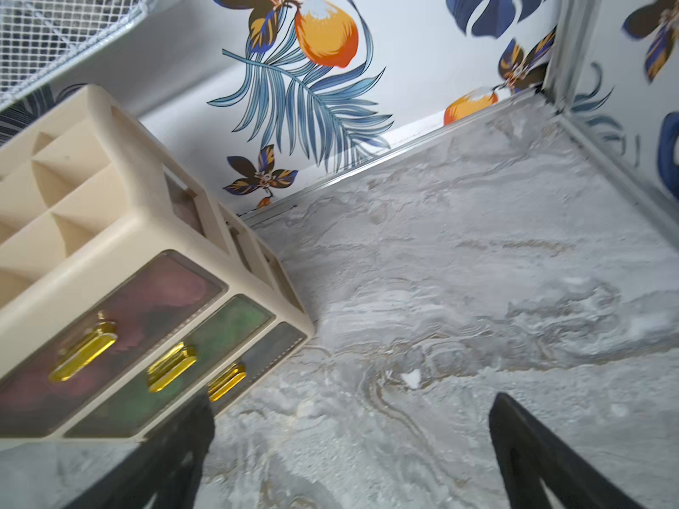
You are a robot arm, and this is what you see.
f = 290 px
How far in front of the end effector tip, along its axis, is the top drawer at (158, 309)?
12.2 cm
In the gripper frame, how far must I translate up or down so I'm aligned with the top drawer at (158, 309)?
5.5 cm down
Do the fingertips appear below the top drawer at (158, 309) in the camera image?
yes
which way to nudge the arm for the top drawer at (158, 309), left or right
left
